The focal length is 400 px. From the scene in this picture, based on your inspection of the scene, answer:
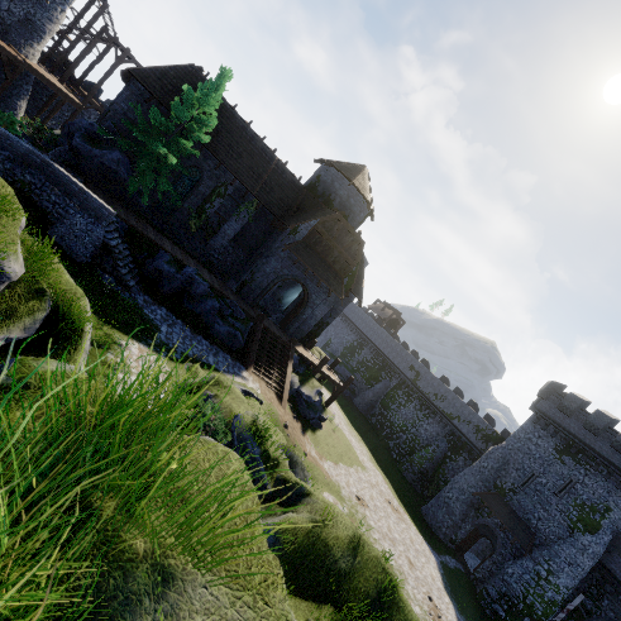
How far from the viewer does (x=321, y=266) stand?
29490 mm

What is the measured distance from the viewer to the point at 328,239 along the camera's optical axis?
2919cm

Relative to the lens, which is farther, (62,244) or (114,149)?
(114,149)

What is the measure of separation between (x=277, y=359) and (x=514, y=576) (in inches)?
932

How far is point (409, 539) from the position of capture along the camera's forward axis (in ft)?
87.1

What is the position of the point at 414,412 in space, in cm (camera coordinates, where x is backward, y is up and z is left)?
(-4795, -1258, -1281)

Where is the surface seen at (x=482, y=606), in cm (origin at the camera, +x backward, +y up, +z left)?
(-2724, -2170, -1263)

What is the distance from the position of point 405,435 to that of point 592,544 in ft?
73.9

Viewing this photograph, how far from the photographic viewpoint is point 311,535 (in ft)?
34.5

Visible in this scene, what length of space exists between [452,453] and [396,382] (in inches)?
540

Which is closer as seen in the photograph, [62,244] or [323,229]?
[62,244]

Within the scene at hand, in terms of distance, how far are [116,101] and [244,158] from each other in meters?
7.80

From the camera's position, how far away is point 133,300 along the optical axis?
785 inches

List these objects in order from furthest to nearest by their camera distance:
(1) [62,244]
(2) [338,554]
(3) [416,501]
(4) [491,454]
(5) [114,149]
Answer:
(3) [416,501], (4) [491,454], (5) [114,149], (1) [62,244], (2) [338,554]

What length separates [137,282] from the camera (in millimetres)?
21900

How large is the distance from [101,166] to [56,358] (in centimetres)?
1768

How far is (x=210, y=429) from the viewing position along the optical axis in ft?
44.2

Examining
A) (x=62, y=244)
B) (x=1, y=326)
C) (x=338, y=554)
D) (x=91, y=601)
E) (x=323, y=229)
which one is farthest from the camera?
(x=323, y=229)

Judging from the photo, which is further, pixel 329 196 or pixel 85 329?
pixel 329 196

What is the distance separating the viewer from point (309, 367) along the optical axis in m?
30.0

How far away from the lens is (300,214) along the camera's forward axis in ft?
100

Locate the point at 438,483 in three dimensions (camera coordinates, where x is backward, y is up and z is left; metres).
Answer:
(-39.91, -18.01, -13.33)

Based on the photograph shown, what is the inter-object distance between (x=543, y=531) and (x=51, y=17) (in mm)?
54157
